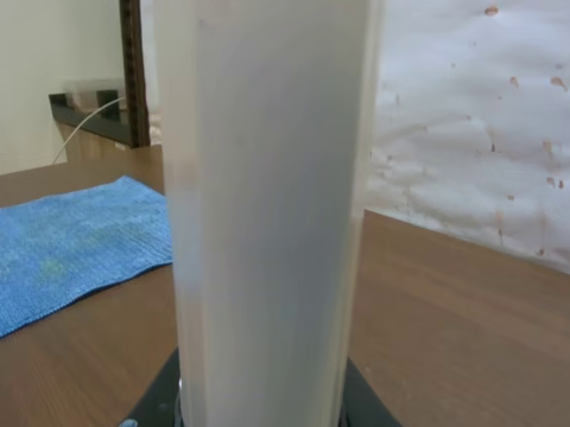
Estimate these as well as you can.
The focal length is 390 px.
Prompt: Please report the distance between the lens and the surface at (x=30, y=242). Round it.
Response: 44 cm

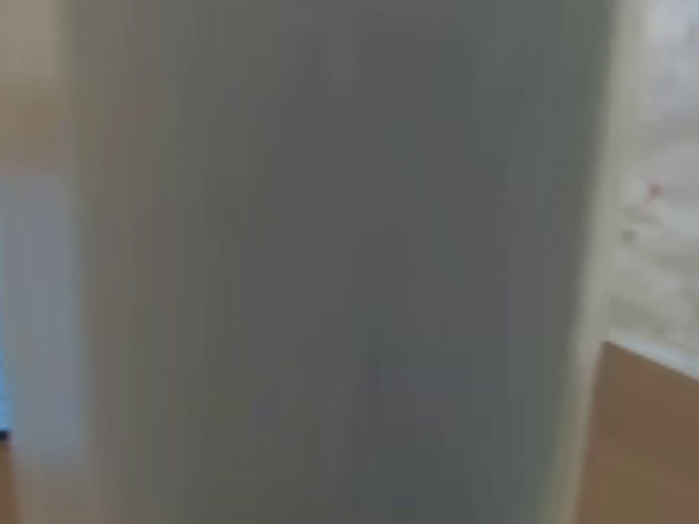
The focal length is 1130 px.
Prompt: Please report the distance between the lens and the surface at (x=631, y=442). Round it.
Response: 48 cm

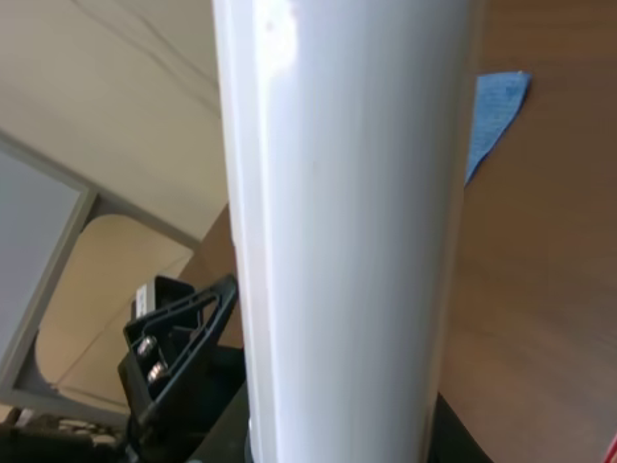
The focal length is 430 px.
Prompt: Please report the distance between the lens and the surface at (x=86, y=234). Round it.
Response: 144 cm

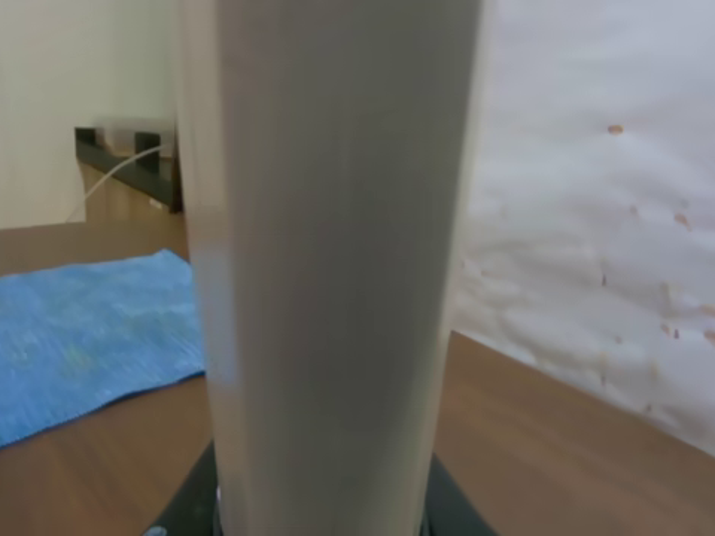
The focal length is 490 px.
Prompt: Please report the distance between the lens and the surface at (x=525, y=69). Round it.
Response: 52 cm

